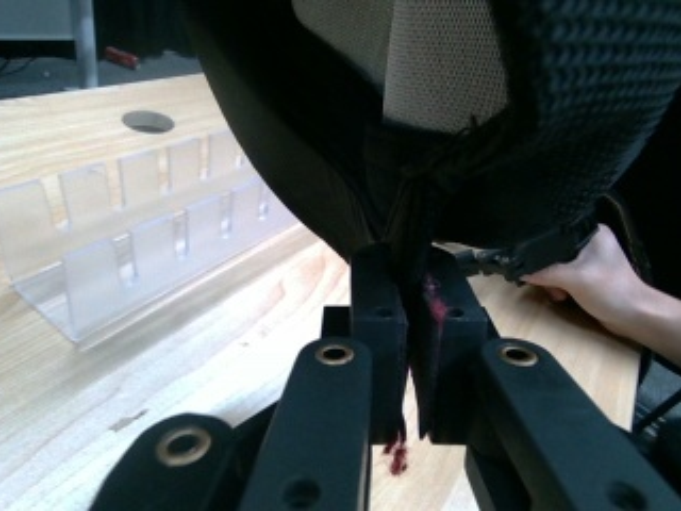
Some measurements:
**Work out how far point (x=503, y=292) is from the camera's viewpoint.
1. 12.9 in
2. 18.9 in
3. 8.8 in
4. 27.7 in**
2

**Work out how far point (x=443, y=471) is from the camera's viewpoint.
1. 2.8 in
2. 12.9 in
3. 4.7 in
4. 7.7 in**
2

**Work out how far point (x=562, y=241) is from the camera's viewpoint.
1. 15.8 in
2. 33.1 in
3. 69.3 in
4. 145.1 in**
1

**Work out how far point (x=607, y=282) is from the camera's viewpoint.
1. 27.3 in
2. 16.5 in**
2

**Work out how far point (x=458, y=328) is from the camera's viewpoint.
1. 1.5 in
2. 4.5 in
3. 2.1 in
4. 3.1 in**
4

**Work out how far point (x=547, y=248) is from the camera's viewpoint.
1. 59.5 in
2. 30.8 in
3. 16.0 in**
3

